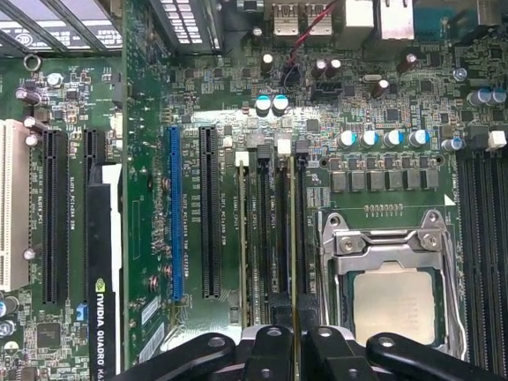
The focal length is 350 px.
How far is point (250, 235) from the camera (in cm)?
18.8
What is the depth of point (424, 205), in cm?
19.6
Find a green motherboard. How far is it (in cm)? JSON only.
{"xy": [359, 90], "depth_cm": 19.9}
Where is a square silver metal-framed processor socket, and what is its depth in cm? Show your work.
Location: (394, 285)
Endpoints: (320, 285), (456, 282)
Apparent span = √((456 - 320)² + (285 - 282)²) = 136 px
Real span ≈ 7.5 cm
Distance = focal length × real span / apparent span = 350 × 7.5 / 136 = 19.3 cm
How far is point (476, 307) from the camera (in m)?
0.191
